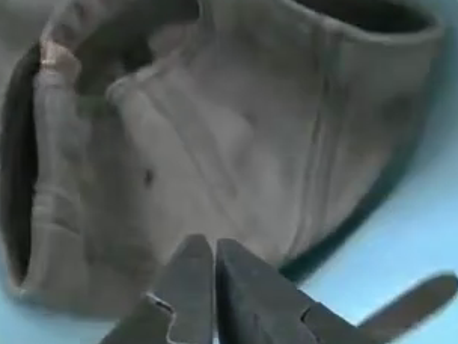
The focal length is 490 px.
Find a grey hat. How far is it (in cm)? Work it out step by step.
Location: (214, 101)
Edges: (7, 99), (373, 182)
Size in the image = sqrt((373 - 7)^2 + (182 - 99)^2) = 375 px
Real size ≈ 15.2 cm
Distance from the camera = focal length * real size / size in the image = 490 * 15.2 / 375 = 19.9 cm
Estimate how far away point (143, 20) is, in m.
0.21
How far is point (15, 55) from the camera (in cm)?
21.0
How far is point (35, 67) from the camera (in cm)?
20.6
